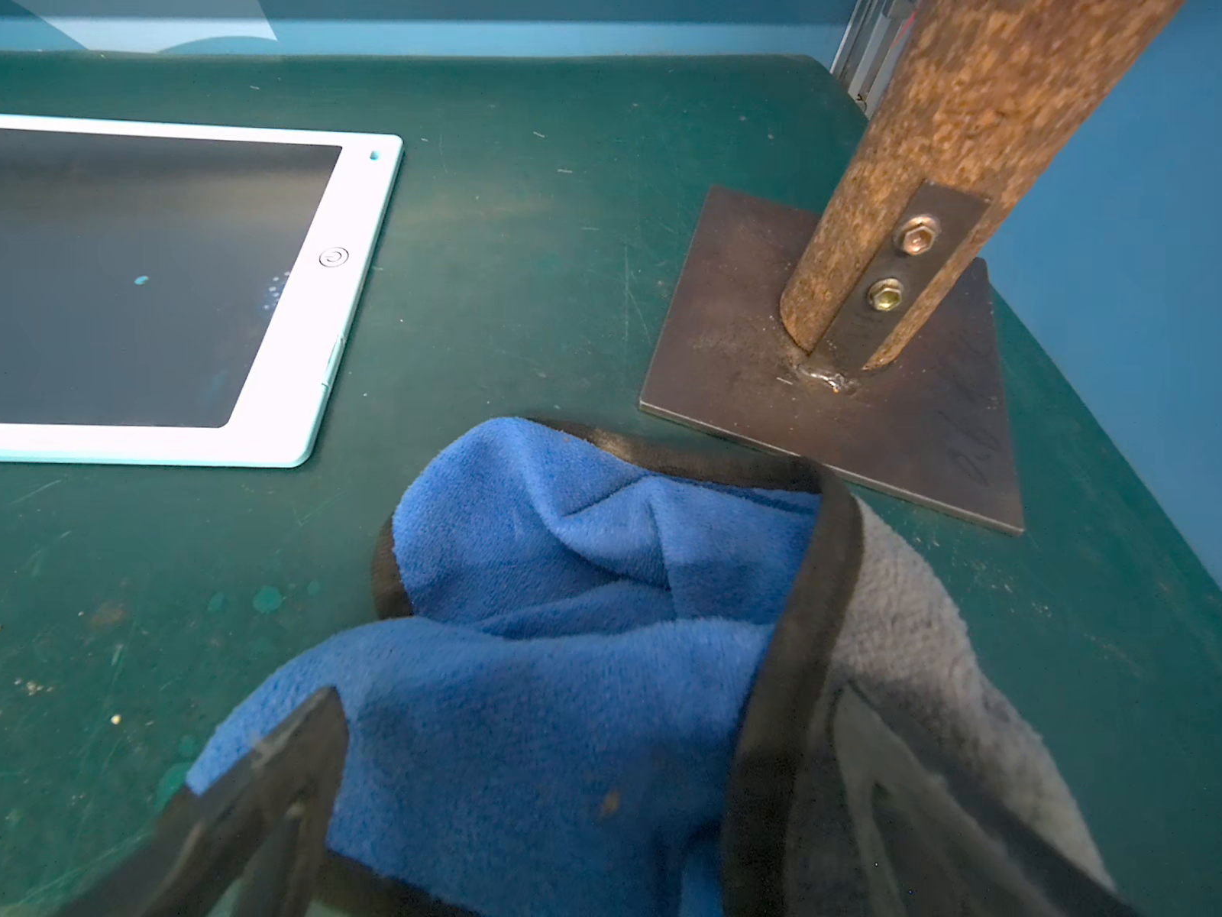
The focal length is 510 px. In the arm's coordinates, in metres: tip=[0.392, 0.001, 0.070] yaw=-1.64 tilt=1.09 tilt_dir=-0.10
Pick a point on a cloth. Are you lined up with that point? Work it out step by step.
Cloth: pixel (602, 587)
Going straight down, the gripper lands at: (567, 757)
Gap right in the image: about 0.009 m
Gap up in the image: about 0.041 m
Image right, in the arm's axes = (cos(yaw), sin(yaw)) = (cos(-1.64), sin(-1.64)) = (-0.069, -0.998)
Image up, in the arm's axes = (-sin(yaw), cos(yaw)) = (0.998, -0.069)
Move = gap right * image right + gap up * image up = 0.009 * (-0.069, -0.998) + 0.041 * (0.998, -0.069) = (0.040, -0.012) m
New position = tip + move = (0.392, 0.001) + (0.040, -0.012) = (0.432, -0.011) m
Length of the move = sqrt(0.040^2 + (-0.012)^2) = 0.042 m
Lined up (within 0.02 m)? 0.042 >= 0.02, so no
